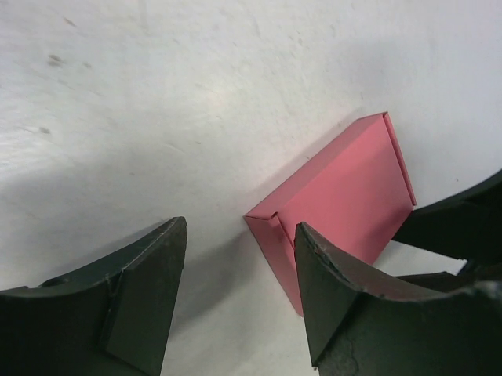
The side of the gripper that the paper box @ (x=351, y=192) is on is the right.
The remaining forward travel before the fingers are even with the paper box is 4.4 centimetres.
